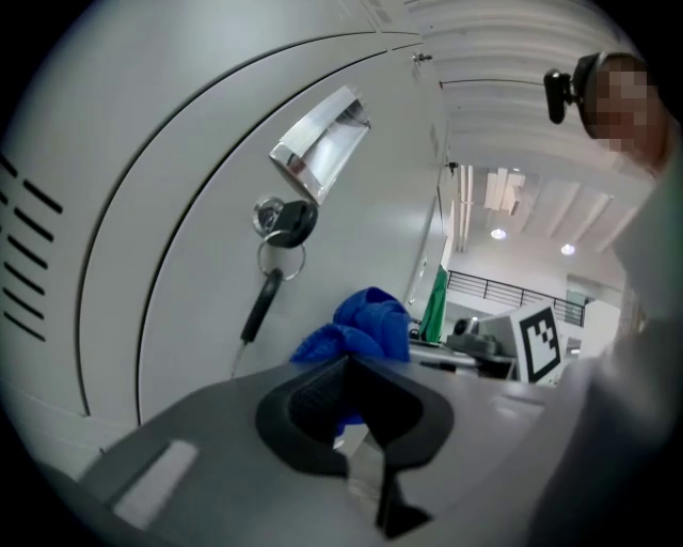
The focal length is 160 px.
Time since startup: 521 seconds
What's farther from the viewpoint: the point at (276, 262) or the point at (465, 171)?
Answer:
point at (465, 171)
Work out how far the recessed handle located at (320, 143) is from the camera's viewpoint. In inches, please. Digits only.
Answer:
3.4
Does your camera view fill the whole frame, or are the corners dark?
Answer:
The corners are dark, as the wide fisheye-style view leaves black areas around the edges.
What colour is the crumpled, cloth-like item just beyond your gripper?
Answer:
Bright blue
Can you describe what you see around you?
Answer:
I'm close to a light grey cabinet with vent slots, a shiny handle and a key hanging from its lock. My gripper is at the bottom of the view with something blue just beyond it. In the background there is a bright indoor space with ceiling lights, a railing and a white box bearing a black-and-white square marker.
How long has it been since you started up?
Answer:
It has been 521 seconds since I started up.
